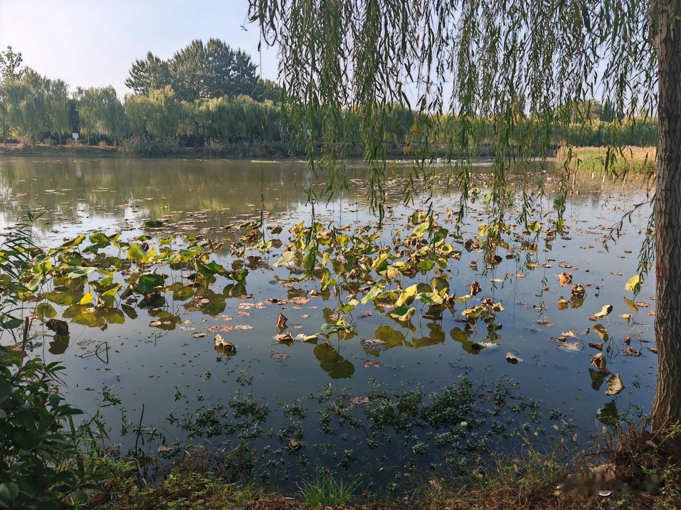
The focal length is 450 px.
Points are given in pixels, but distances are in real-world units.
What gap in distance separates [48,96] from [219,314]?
3420cm

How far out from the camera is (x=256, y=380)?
8.94 feet

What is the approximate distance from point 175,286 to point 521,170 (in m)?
3.27

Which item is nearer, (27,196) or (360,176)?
(27,196)

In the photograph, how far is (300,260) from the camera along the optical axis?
520 cm

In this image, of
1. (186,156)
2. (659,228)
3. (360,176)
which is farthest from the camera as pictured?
(186,156)

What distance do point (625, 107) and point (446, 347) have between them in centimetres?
184

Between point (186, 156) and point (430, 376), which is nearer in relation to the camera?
point (430, 376)

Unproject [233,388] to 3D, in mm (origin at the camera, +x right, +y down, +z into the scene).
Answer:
(-624, 783, 2631)

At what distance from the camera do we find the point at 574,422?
234 cm

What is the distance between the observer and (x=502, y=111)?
2.23m

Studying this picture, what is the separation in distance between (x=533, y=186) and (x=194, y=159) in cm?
2592

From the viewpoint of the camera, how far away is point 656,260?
5.90ft

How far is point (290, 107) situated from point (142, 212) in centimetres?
755

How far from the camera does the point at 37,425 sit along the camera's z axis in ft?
3.97

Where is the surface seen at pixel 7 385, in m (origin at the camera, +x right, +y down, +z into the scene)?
(-0.78, 0.31, 1.06)

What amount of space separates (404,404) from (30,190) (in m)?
12.2

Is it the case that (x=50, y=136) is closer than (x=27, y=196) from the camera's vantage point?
No

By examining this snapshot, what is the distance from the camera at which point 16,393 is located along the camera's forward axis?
1.08 m

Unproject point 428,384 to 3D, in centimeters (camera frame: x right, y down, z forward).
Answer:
(53, 78, 271)

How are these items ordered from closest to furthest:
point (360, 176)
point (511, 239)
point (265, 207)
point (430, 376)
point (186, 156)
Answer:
point (430, 376) → point (511, 239) → point (265, 207) → point (360, 176) → point (186, 156)

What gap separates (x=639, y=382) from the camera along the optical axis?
2711 mm

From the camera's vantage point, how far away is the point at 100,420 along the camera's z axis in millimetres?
2289
